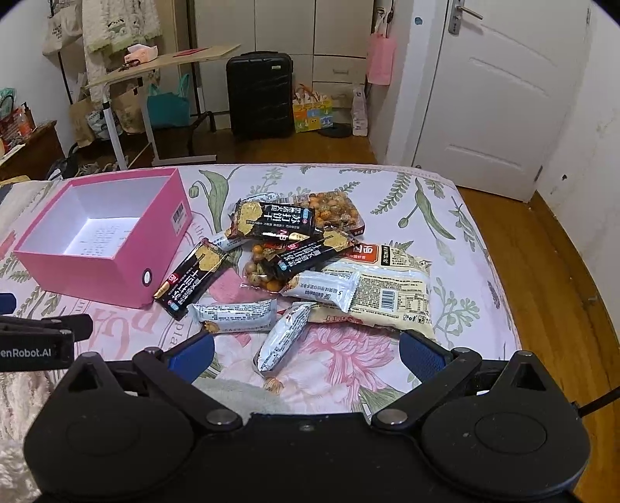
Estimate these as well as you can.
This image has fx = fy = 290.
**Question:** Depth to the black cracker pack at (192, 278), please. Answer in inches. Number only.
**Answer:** 14.8

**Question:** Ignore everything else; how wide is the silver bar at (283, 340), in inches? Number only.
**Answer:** 1.1

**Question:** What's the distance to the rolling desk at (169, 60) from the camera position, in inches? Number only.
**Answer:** 30.8

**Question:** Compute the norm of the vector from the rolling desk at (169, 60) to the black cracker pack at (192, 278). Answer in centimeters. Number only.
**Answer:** 95.6

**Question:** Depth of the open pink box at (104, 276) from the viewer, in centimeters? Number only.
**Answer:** 31.4

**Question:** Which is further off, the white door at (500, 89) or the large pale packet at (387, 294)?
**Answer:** white door

